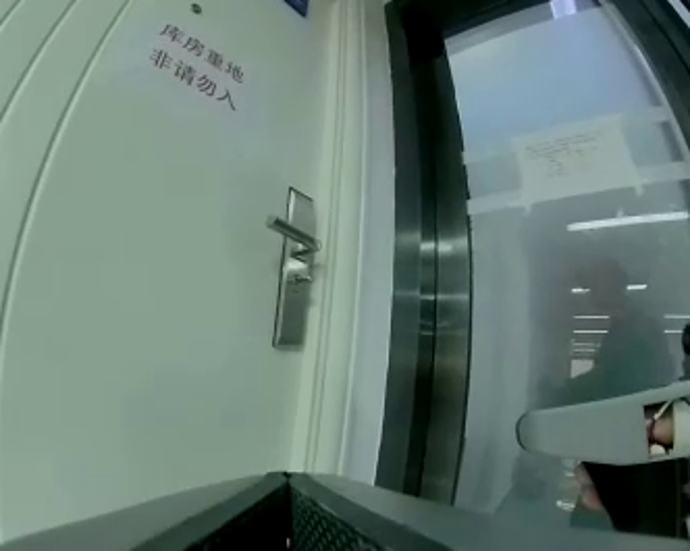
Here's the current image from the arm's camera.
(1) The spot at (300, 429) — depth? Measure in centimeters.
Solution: Approx. 56.4 centimeters.
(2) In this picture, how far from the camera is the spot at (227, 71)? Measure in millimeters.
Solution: Approx. 558 millimeters.
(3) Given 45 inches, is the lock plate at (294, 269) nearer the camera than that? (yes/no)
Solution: Yes.
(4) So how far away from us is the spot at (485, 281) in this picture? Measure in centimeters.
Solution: Approx. 86.7 centimeters.
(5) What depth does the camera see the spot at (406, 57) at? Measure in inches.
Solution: Approx. 44.7 inches.
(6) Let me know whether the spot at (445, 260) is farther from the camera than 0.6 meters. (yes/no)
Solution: Yes.
